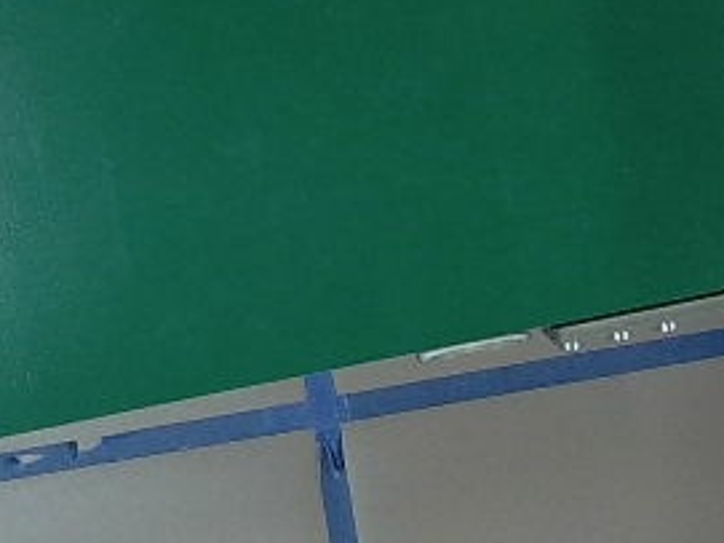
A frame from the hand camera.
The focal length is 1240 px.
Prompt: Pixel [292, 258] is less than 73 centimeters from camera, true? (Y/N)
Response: Y

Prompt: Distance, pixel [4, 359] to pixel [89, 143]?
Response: 6.7 centimeters

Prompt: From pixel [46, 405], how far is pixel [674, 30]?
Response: 20.5 centimeters

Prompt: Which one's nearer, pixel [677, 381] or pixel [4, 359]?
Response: pixel [4, 359]

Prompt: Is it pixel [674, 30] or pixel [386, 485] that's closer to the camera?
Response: pixel [674, 30]

